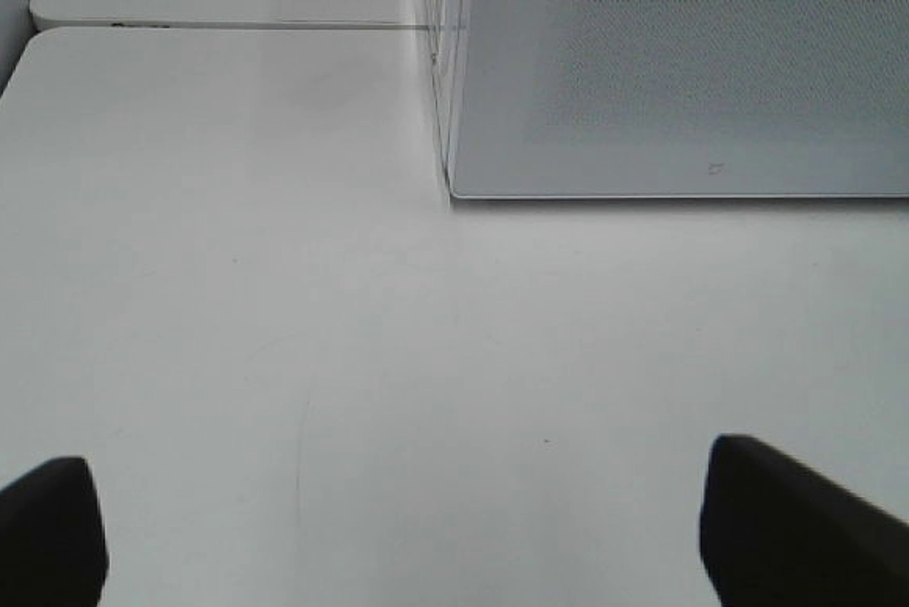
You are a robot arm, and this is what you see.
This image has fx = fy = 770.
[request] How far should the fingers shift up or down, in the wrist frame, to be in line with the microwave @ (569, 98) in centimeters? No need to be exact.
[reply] 4 cm up.
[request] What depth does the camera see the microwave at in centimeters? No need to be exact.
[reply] 50 cm.
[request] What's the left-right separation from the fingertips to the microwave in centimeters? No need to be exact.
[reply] 11 cm right.
